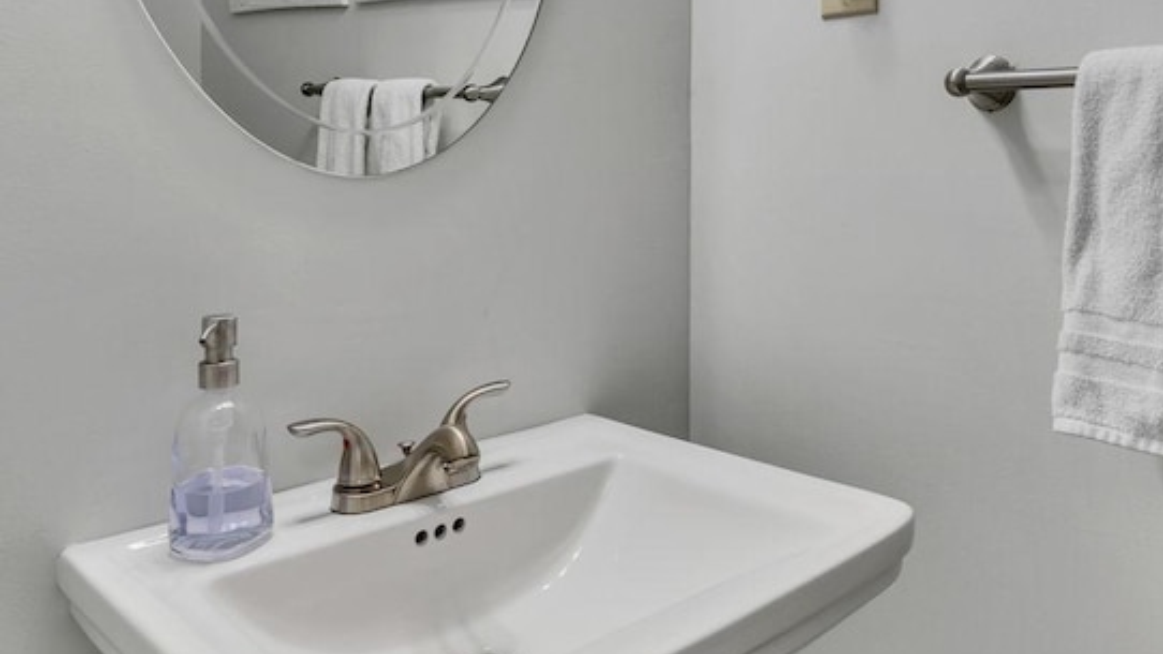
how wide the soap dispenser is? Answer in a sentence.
A grasp on the soap dispenser requires a jaw opening of about 7.1 cm.
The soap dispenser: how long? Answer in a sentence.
The overall length of the soap dispenser works out to 19.0 cm.
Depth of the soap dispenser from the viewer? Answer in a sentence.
The z-distance from the camera to the soap dispenser is 97.9 cm.
